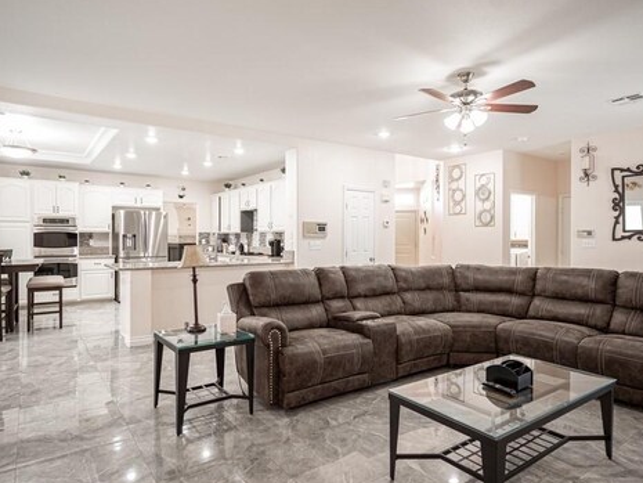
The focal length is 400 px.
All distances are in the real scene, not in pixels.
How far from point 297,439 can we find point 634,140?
5.64 meters

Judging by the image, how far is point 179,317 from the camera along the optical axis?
201 inches

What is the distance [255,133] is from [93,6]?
2.92m

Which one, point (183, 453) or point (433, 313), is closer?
point (183, 453)

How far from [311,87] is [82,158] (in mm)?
5326

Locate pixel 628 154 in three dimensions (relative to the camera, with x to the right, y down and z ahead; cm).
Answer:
(400, -114, 539)

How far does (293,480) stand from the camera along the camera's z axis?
2.11 m

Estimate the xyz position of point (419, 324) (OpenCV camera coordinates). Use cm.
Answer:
(91, 77, 379)

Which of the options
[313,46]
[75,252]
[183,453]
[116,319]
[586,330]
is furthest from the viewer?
[75,252]

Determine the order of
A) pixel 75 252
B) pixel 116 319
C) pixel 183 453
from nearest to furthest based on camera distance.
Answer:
pixel 183 453 → pixel 116 319 → pixel 75 252

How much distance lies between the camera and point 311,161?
19.2 ft

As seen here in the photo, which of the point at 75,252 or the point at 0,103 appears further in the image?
the point at 75,252

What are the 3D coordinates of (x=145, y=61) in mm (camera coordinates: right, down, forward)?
(-1417, -1446, 3205)

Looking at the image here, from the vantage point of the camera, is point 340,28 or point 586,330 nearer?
point 340,28

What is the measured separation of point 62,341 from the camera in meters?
4.83

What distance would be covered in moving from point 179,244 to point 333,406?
690cm

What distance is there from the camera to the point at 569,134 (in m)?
5.63

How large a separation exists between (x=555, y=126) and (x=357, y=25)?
3711 mm

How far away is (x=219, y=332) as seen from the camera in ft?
9.73

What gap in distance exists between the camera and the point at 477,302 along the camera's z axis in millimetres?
4534

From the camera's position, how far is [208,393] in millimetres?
3269

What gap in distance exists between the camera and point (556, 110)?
14.8 feet

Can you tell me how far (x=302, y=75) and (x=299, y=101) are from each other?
68 centimetres
